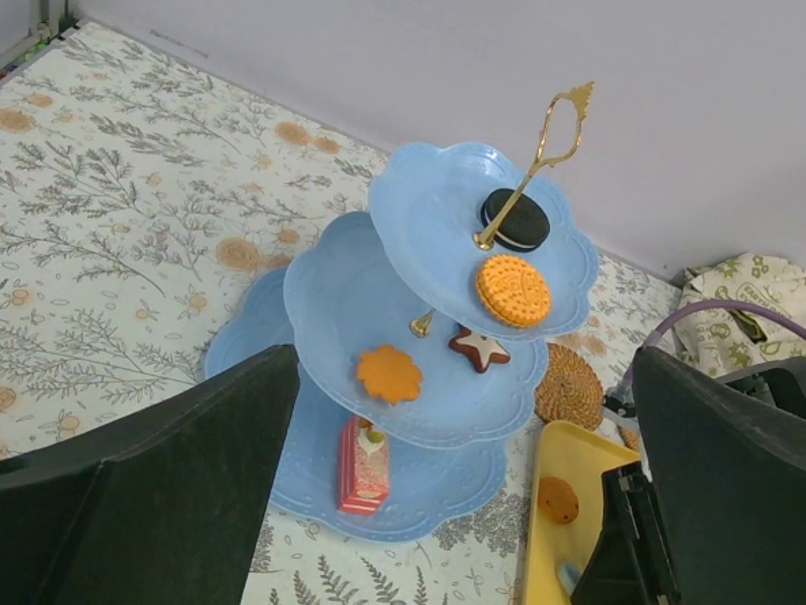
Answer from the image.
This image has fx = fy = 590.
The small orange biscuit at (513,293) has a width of 4.6 centimeters.
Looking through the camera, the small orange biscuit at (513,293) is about 33.7 centimeters away.
